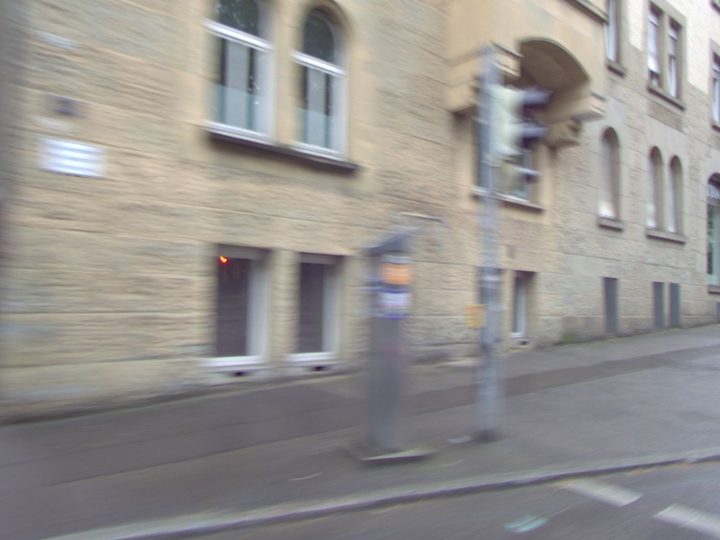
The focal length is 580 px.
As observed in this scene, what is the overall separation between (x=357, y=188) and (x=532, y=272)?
4.44 m

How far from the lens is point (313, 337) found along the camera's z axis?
7856 millimetres

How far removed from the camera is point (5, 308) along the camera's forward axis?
16.4 ft

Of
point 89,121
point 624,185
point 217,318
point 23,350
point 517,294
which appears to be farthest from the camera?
point 624,185

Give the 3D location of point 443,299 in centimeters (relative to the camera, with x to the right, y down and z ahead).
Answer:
(125, 43, 862)

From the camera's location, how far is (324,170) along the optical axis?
287 inches

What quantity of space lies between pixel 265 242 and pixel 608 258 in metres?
8.26

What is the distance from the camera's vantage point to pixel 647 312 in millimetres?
12952

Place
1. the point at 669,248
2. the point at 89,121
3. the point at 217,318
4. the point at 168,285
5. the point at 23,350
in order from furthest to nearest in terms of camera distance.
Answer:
the point at 669,248 > the point at 217,318 > the point at 168,285 > the point at 89,121 > the point at 23,350

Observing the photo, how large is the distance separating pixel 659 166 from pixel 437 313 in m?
8.81

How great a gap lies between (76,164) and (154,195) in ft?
2.52

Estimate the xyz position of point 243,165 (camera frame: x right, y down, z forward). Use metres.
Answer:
(-1.33, -1.16, 6.58)

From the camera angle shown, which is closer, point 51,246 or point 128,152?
point 51,246

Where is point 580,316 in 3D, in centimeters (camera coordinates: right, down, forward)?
(427, 87, 1114)

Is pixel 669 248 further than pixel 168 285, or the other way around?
pixel 669 248

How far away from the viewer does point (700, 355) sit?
9832 mm

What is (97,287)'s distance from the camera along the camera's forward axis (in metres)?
5.51

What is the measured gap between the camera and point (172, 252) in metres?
6.00

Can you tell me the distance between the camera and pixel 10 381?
499 cm

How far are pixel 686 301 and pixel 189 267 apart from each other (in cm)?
1300

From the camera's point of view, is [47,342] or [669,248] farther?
[669,248]

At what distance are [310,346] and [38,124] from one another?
412cm

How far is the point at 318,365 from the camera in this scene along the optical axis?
731cm
